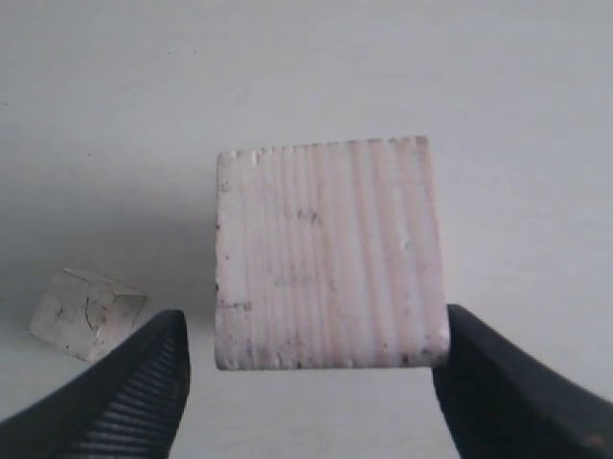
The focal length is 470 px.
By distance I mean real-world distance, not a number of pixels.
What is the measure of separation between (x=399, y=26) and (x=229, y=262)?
0.270m

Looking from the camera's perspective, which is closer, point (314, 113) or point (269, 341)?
point (269, 341)

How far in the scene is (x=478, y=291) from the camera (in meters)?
0.280

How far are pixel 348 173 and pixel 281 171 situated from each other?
0.015 metres

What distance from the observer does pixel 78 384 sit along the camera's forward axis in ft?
0.272

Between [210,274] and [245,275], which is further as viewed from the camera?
[210,274]

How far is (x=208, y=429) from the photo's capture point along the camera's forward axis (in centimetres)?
28.0

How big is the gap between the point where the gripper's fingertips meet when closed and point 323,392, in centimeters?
17.3

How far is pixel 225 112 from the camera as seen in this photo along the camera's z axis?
0.321m

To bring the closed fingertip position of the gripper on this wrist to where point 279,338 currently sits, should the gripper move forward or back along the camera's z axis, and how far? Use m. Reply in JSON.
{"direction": "back", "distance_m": 0.020}

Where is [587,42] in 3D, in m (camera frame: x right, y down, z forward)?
(0.182, -0.108, 0.306)

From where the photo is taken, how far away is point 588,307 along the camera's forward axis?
10.70 inches

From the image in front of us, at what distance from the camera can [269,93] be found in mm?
321

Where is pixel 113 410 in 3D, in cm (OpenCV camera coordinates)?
(-3.1, 3.3, 7.8)

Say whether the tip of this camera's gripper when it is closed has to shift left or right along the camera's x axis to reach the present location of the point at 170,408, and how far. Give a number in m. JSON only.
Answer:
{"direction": "left", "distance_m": 0.031}

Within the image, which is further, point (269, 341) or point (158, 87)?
point (158, 87)

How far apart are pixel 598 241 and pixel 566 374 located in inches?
3.11

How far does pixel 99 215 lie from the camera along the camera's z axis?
0.315 meters

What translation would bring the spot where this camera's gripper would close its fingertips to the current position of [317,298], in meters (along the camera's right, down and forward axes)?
(0.001, -0.015, -0.020)

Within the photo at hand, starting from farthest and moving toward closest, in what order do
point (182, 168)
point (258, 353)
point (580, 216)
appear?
point (182, 168)
point (580, 216)
point (258, 353)

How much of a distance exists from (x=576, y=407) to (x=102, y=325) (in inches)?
9.92

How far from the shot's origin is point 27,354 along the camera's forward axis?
30.1 cm

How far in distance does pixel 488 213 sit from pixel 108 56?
28.0 centimetres

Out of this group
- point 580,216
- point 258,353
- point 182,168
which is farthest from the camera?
point 182,168

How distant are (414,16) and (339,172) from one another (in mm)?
258

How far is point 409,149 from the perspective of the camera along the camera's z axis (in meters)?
0.105

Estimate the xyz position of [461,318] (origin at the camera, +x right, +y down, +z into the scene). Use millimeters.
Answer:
(35, 24, 107)
